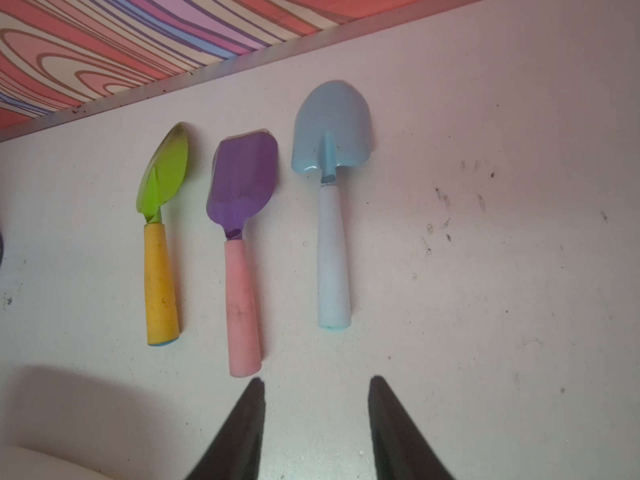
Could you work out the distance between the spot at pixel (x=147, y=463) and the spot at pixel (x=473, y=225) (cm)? 33.6 centimeters
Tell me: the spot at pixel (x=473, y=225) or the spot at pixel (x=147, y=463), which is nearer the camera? the spot at pixel (x=473, y=225)
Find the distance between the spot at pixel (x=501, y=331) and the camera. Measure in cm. 18.9 centimeters
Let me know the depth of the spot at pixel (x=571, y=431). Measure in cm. 17.2 centimeters
